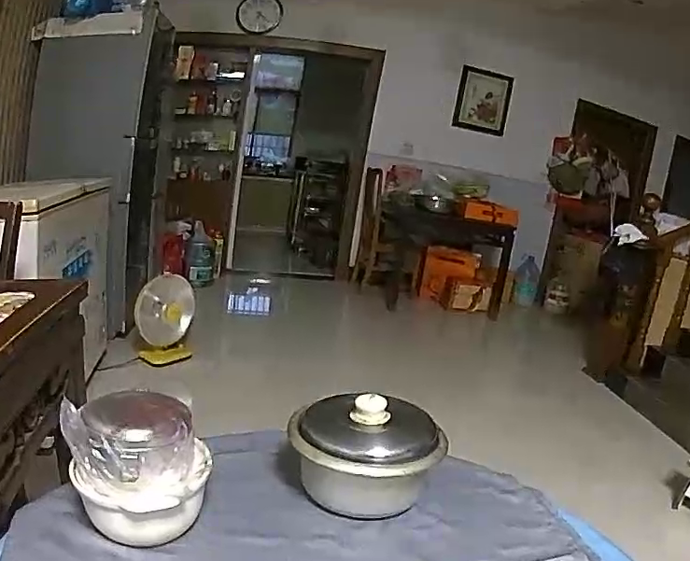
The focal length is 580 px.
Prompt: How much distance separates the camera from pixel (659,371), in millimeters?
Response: 3042 mm

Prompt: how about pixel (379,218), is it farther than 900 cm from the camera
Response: No

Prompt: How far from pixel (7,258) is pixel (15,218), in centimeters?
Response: 9.9 cm

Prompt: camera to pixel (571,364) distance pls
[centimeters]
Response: 349.7 cm

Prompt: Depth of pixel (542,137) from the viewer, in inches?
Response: 194.4 in

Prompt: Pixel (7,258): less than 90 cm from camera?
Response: No

